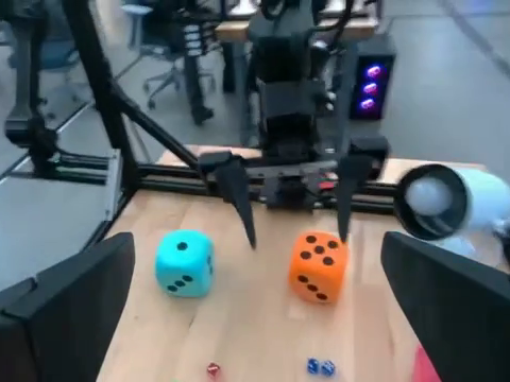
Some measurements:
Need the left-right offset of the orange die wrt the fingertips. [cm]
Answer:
The sideways correction needed to align the end effector with the orange die is 11.5 cm to the right.
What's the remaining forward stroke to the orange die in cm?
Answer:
The fingertips would draw even with the orange die after a forward move of 32.7 cm.
